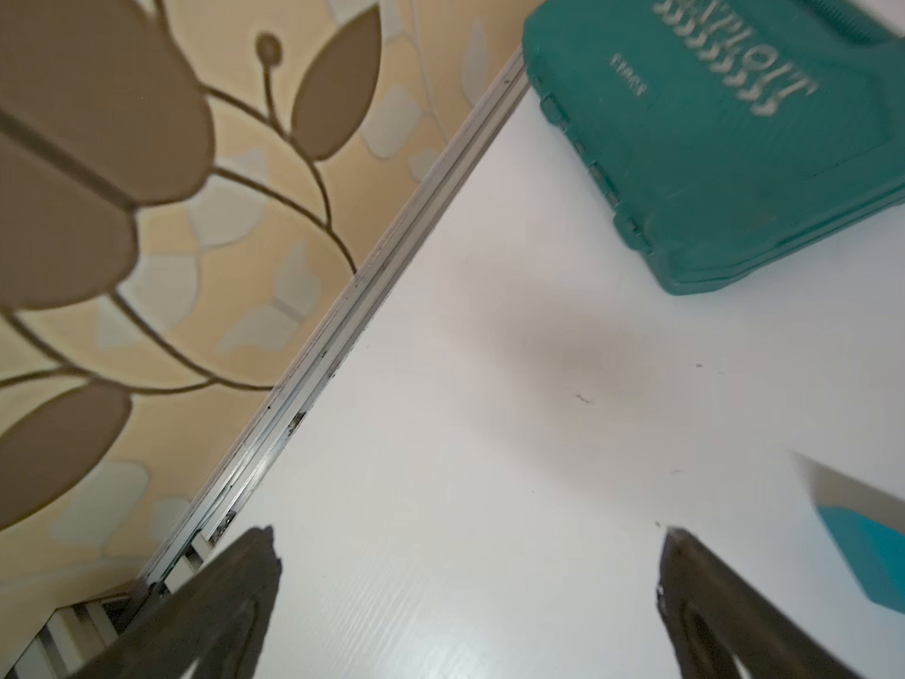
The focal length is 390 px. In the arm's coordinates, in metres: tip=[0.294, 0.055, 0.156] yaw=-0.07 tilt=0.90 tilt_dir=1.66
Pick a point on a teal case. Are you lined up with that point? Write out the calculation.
Teal case: pixel (755, 117)
Where the gripper would land if it went straight down: (522, 527)
Gap right in the image ~ 0.153 m
Gap up in the image ~ 0.203 m
Image right, in the arm's axes = (cos(yaw), sin(yaw)) = (cos(-0.07), sin(-0.07)) = (0.998, -0.070)
Image up, in the arm's axes = (-sin(yaw), cos(yaw)) = (0.070, 0.998)
Move = gap right * image right + gap up * image up = 0.153 * (0.998, -0.070) + 0.203 * (0.070, 0.998) = (0.167, 0.192) m
New position = tip + move = (0.294, 0.055) + (0.167, 0.192) = (0.461, 0.247) m
Length of the move = sqrt(0.167**2 + 0.192**2) = 0.254 m
Lined up (within 0.02 m)? 0.254 >= 0.02, so no
